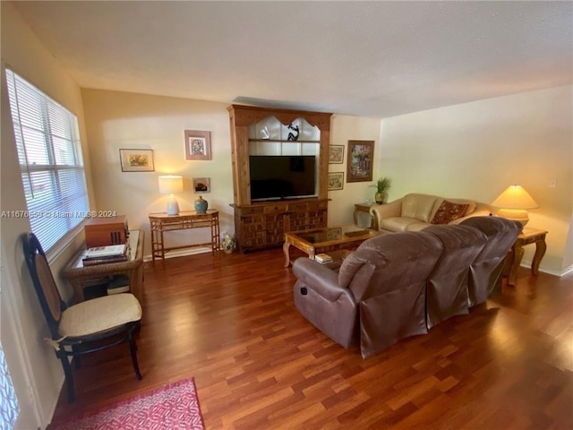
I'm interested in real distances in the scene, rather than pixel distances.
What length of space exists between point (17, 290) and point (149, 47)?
193cm

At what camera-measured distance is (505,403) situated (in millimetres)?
1598

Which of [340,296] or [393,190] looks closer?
[340,296]

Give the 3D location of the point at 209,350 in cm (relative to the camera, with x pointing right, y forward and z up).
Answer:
(-61, 206, -107)

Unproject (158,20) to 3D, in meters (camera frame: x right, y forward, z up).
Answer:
(-0.84, 1.73, 1.28)

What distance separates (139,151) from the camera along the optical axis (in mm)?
3688

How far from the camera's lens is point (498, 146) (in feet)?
12.4

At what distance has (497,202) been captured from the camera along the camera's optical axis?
3354 millimetres

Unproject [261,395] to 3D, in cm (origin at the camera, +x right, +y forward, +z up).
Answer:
(-16, 166, -115)

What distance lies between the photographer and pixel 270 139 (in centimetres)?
439

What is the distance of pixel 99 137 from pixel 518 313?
17.1ft

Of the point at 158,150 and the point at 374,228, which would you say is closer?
the point at 158,150

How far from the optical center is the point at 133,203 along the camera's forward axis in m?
3.76

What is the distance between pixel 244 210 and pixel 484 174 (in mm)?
3714

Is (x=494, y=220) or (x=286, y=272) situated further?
(x=286, y=272)

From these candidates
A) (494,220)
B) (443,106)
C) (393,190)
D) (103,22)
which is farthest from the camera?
(393,190)

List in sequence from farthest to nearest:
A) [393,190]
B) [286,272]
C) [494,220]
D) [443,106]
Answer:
[393,190]
[443,106]
[286,272]
[494,220]

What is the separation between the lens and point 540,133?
11.1 ft

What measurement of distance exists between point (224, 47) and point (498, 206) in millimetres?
3637

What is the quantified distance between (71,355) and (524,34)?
12.4 feet

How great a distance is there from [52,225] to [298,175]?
3.39m

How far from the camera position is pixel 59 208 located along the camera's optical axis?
2.25 m

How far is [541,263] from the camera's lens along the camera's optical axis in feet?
11.7
